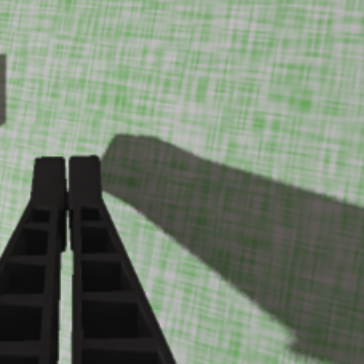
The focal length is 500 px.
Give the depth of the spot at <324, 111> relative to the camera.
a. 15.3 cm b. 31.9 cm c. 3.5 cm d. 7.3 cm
a. 15.3 cm
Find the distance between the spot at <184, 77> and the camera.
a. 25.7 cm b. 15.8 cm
b. 15.8 cm
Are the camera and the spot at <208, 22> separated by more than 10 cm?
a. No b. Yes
b. Yes
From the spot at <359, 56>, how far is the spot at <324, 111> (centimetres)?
1.8 cm
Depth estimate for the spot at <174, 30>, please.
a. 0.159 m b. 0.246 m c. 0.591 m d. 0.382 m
a. 0.159 m
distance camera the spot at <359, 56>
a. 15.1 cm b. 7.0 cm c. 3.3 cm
a. 15.1 cm
